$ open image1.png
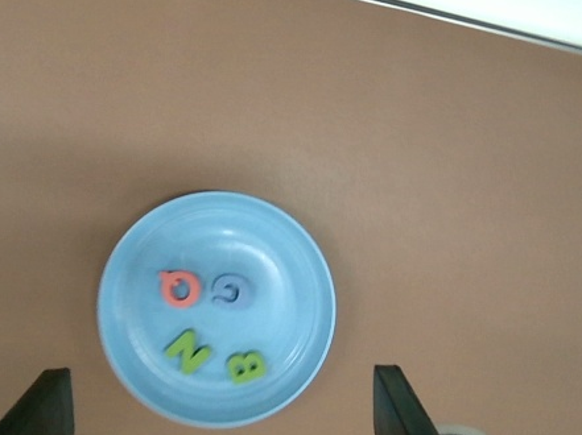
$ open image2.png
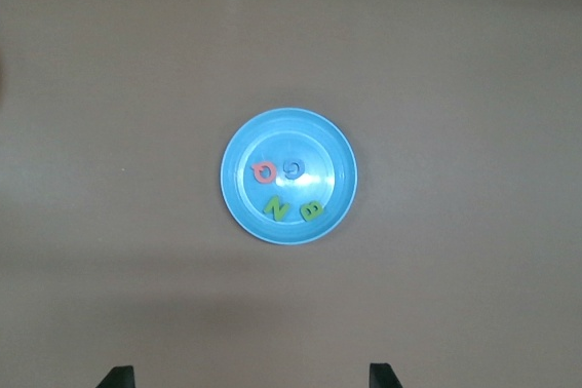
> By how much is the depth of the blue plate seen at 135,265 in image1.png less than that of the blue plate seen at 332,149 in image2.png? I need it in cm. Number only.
14.8
